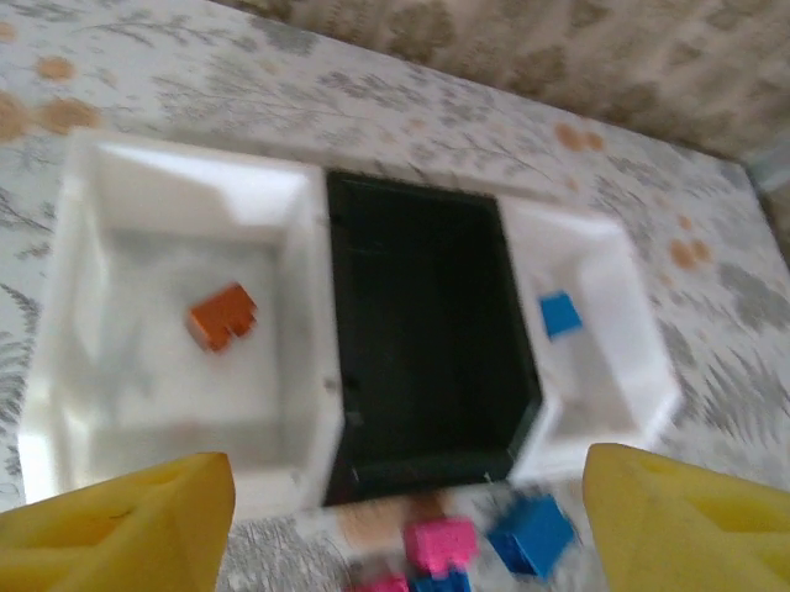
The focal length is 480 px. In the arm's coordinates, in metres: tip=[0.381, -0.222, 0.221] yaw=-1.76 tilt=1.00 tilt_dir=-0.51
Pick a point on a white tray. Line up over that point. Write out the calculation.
White tray: pixel (69, 321)
Where the gripper would land: (255, 513)
Error right in the picture ~ -0.090 m
Error up in the picture ~ 0.069 m
Picture right, in the arm's axes = (cos(yaw), sin(yaw)) = (cos(-1.76), sin(-1.76)) = (-0.188, -0.982)
Picture up, in the arm's axes = (-sin(yaw), cos(yaw)) = (0.982, -0.188)
Move = error right * picture right + error up * picture up = -0.090 * (-0.188, -0.982) + 0.069 * (0.982, -0.188) = (0.085, 0.075) m
Target = tip + move = (0.381, -0.222) + (0.085, 0.075) = (0.466, -0.147) m
Distance to move = sqrt(0.085**2 + 0.075**2) = 0.113 m
Already lined up (within 0.02 m)? 0.113 >= 0.02, so no
